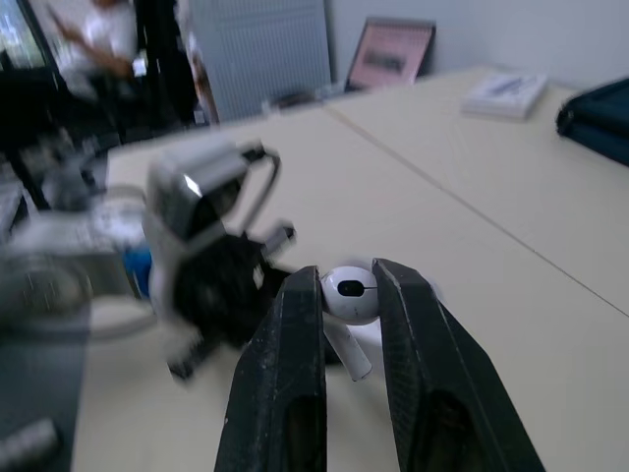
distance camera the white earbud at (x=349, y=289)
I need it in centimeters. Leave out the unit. 9.8
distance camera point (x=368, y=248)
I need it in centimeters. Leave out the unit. 40.2
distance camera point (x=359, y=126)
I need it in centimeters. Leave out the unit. 68.4
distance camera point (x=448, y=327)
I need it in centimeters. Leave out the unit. 6.9
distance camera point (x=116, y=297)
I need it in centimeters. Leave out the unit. 28.1
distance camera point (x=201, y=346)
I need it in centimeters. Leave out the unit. 23.1
